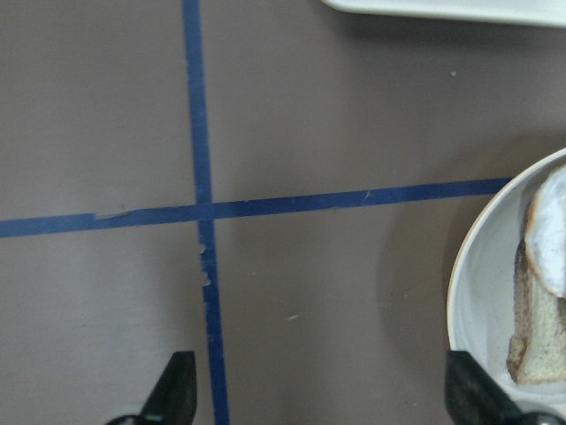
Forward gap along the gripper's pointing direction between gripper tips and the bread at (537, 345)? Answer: 10.4 cm
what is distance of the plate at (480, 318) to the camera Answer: 27.3 cm
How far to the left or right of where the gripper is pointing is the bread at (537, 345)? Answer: 15.1 cm to the right
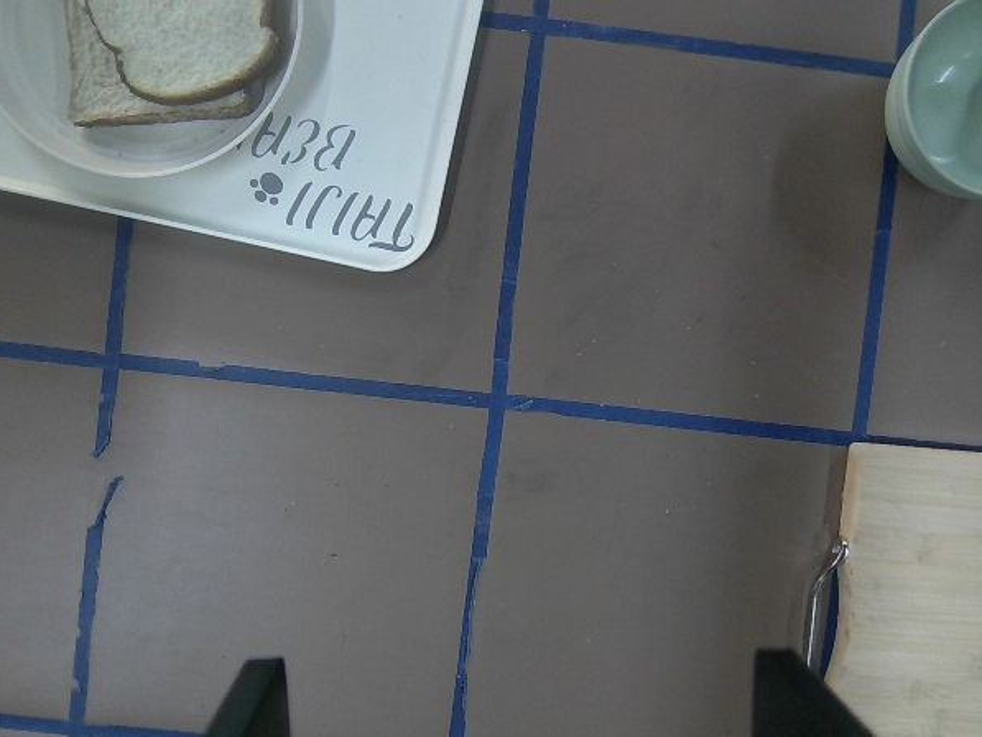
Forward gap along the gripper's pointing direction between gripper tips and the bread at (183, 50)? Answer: 30.2 cm
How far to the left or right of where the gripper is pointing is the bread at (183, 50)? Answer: 17.0 cm to the left
